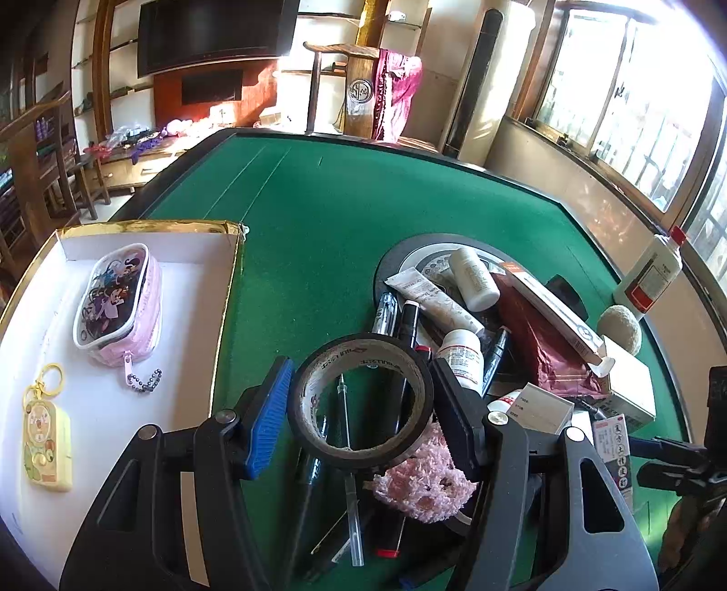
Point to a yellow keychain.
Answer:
[46,441]

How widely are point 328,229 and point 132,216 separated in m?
0.25

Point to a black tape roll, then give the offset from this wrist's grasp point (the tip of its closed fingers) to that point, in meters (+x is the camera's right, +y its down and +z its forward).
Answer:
(359,348), offset (0.000, -0.013, -0.014)

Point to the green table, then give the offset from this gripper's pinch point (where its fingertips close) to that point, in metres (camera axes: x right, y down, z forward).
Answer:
(318, 218), offset (-0.046, -0.123, 0.174)

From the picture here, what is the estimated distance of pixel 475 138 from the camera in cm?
150.7

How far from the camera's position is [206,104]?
150.4 cm

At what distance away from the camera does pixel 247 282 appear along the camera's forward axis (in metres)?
0.22

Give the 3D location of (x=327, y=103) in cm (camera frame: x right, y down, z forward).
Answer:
(-23.5, -140.9, 168.1)

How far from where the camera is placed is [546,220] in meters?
0.47

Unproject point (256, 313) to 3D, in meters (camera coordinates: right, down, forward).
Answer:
(-0.080, 0.013, 0.205)

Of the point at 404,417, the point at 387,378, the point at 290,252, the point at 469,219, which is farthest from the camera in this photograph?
the point at 469,219

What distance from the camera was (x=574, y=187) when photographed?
1.06m

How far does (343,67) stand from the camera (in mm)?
1467

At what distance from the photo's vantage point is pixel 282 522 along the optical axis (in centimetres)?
11.3

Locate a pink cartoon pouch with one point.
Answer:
[118,305]

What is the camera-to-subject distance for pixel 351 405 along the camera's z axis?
0.562 feet

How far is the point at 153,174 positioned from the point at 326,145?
1816 millimetres

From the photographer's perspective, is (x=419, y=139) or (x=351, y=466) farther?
(x=419, y=139)

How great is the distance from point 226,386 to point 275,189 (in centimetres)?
26.5

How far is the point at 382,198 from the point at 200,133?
2.00 metres

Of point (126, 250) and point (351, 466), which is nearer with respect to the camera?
point (351, 466)
